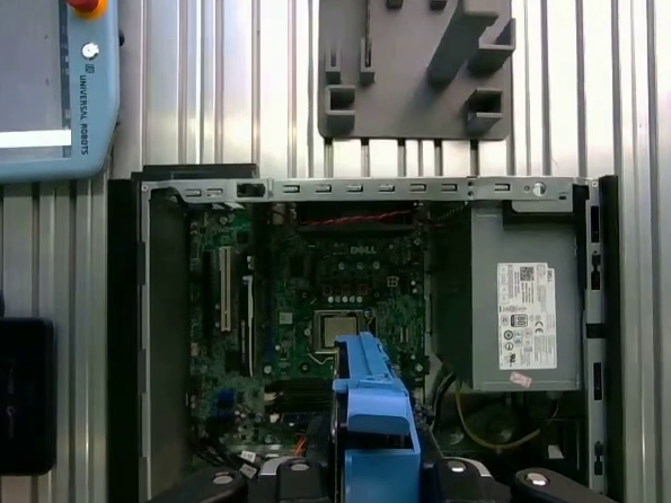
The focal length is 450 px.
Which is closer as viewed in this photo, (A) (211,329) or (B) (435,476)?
(B) (435,476)

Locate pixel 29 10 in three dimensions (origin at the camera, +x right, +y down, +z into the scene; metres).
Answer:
(-0.311, -0.245, 0.458)

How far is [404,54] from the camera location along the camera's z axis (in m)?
0.480

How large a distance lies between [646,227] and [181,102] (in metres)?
0.527

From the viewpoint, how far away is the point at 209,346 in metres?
0.461

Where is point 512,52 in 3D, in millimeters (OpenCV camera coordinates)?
(179, -201, 448)

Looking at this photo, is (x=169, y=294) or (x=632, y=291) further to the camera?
(x=632, y=291)

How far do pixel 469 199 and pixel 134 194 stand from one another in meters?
0.235

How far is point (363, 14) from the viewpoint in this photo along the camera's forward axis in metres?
0.481

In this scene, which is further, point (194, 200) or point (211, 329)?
point (211, 329)

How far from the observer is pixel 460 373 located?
0.354m

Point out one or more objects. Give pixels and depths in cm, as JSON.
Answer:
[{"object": "teach pendant", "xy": [44, 85], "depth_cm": 45.7}]

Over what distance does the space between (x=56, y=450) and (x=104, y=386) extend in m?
0.086

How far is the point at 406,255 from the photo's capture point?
1.525ft

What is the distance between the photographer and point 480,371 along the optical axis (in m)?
0.321

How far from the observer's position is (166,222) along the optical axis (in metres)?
0.374

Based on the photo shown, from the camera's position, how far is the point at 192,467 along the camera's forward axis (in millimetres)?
459

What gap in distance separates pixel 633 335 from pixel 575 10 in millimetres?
364
